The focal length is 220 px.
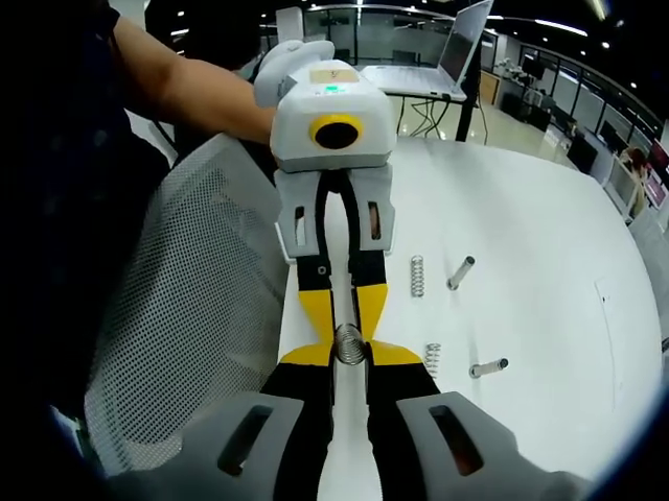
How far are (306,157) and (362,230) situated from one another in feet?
0.193

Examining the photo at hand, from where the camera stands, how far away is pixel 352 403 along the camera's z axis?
0.590ft

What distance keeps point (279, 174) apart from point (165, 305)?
15.4cm

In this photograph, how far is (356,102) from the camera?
0.082 meters

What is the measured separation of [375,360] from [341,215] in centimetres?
26.8

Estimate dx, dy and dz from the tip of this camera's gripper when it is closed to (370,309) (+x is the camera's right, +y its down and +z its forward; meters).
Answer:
(0.014, -0.022, 0.014)

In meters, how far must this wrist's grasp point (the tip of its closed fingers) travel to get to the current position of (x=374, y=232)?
0.078

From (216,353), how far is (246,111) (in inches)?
10.64

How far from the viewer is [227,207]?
232 mm

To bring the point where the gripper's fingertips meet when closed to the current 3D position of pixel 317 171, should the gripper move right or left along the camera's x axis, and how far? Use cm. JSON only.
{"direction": "left", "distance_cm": 2.1}

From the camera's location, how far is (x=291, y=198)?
5.51 inches

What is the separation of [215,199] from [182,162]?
61 mm

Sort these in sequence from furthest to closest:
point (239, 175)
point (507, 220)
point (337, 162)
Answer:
point (507, 220), point (239, 175), point (337, 162)

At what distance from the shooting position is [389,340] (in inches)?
8.59

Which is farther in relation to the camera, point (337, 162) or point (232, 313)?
point (232, 313)

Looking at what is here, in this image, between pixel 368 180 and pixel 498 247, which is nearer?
pixel 368 180

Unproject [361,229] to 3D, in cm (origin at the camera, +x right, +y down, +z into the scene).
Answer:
(1.2, -1.2, 14.5)

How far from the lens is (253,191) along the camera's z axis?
27.3 centimetres

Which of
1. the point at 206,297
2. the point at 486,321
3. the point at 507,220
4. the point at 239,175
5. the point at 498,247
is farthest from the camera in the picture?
the point at 507,220

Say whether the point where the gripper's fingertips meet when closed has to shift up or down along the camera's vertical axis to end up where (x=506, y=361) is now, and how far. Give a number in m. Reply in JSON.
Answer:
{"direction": "down", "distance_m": 0.039}

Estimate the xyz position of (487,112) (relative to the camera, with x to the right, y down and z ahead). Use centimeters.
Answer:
(268.3, -252.0, 288.3)

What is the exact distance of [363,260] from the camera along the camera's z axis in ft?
0.473

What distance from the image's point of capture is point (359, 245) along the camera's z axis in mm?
145

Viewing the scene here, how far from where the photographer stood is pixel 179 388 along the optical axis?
0.438 feet

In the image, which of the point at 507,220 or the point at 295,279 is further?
the point at 507,220

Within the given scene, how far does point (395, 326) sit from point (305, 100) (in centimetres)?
22.3

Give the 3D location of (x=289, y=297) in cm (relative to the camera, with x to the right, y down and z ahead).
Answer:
(-6.5, 6.0, 25.7)
